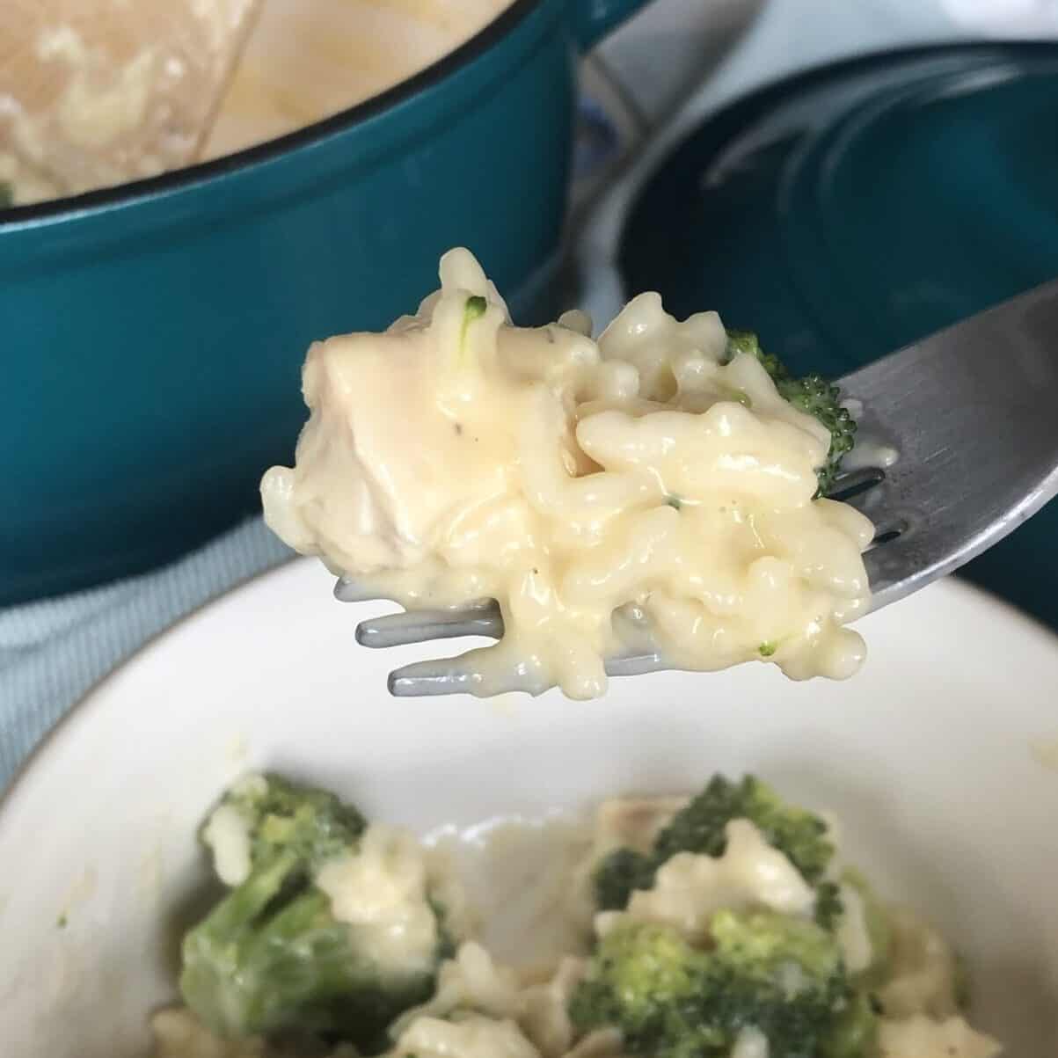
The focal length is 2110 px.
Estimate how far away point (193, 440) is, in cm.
24.9
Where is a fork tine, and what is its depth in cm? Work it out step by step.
Position in the image: (475, 679)
Edge pixels: (389, 683), (663, 665)
Apparent size = √((663 - 389)² + (683 - 665)²) = 275 px
Physical size ≈ 2.7 cm
Depth = focal length × physical size / apparent size = 2110 × 2.7 / 275 = 20.7 cm
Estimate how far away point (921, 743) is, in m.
0.245
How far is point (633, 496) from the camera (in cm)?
19.9
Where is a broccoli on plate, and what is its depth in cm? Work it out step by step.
Position in the image: (295, 928)
Edge pixels: (256, 777), (322, 1033)
Apparent size = √((322 - 256)² + (1033 - 777)²) = 264 px
Physical size ≈ 3.1 cm
Depth = focal length × physical size / apparent size = 2110 × 3.1 / 264 = 24.8 cm
